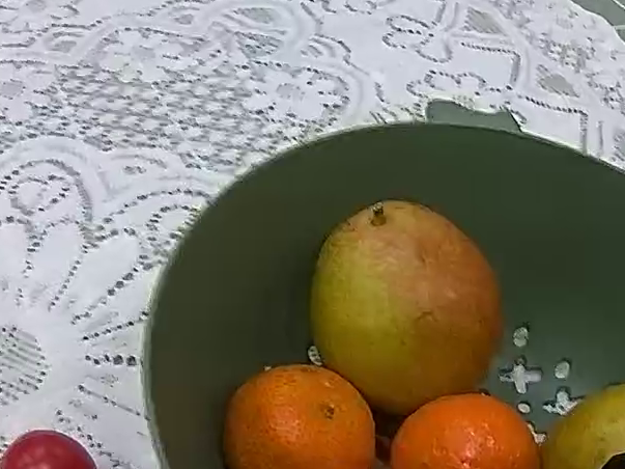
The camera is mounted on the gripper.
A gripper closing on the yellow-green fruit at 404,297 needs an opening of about 60 mm.
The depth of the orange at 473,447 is 224 mm.
